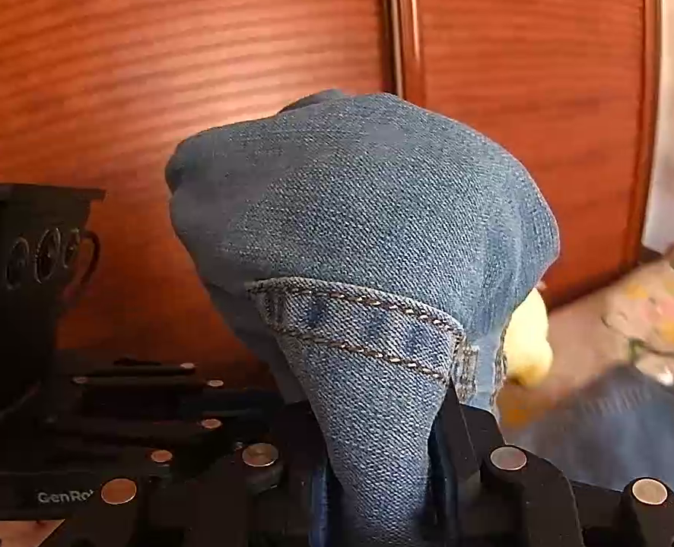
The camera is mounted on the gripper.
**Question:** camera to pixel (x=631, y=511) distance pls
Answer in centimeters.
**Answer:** 6.2 centimeters

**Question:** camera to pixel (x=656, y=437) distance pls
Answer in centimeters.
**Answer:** 27.3 centimeters

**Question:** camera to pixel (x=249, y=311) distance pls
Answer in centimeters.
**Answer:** 10.3 centimeters

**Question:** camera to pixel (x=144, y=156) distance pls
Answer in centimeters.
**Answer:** 60.3 centimeters

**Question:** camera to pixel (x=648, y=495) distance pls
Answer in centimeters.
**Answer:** 6.3 centimeters

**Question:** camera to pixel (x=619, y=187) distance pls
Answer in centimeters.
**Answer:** 98.5 centimeters

